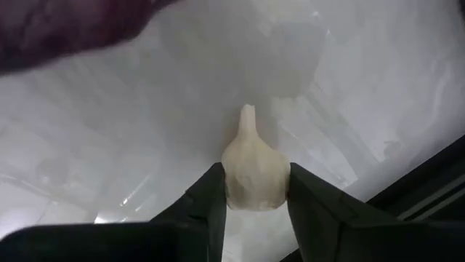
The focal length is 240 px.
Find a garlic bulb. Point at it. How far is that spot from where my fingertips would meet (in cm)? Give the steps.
Where the fingertips would meet: pixel (255, 172), depth ≈ 10.9 cm
Garlic bulb: pixel (256, 164), depth ≈ 9.5 cm
Ahead = object depth - fingertip depth = 9.5 - 10.9 = -1.4 cm
Right of the fingertips ≈ -0.1 cm
Down from the fingertips ≈ -0.5 cm
Total distance = √(ahead² + right² + down²) = √((-1.4)² + (-0.1)² + (-0.5)²) = 1.5 cm
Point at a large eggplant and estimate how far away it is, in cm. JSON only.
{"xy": [51, 28], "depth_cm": 5.2}
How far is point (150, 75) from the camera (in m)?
0.088
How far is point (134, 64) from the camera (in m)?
0.085
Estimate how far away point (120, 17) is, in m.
0.055
